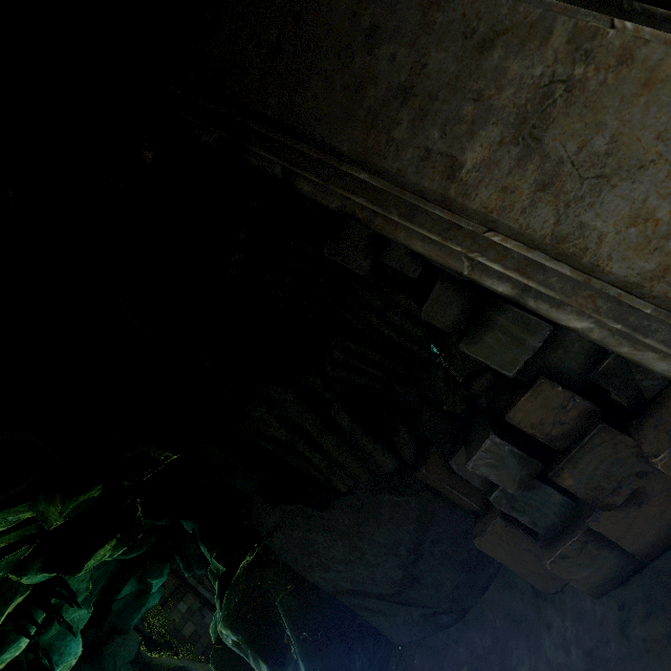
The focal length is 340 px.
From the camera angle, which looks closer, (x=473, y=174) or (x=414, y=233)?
(x=473, y=174)

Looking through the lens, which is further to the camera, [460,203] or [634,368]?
[634,368]

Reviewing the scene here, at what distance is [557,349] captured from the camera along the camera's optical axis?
1970 mm

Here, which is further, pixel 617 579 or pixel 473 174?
pixel 617 579

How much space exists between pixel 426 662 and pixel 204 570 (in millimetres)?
16259

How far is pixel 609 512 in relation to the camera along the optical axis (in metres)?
2.00

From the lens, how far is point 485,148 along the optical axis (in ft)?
3.10

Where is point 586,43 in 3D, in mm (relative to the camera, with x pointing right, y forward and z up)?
(607, 812, 706)

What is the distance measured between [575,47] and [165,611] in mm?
37498

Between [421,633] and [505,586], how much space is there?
1.51m

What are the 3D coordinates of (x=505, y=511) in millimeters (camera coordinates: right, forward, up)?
(1230, 2422, -1268)

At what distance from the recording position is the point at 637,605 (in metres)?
2.06

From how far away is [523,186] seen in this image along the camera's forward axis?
93cm

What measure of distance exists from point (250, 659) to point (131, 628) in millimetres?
16004

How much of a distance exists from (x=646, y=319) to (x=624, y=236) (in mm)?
315

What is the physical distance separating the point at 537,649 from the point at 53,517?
1194 centimetres

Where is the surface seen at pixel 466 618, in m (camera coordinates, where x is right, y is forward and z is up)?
(1.36, 3.49, -2.94)

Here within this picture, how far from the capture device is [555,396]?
1.98m

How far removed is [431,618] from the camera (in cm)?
372

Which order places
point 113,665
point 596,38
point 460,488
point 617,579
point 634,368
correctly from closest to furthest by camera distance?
1. point 596,38
2. point 634,368
3. point 617,579
4. point 460,488
5. point 113,665

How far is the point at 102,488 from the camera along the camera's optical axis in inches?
393

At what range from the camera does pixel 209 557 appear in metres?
14.2

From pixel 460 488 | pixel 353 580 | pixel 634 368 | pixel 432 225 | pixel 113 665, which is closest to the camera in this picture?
pixel 432 225
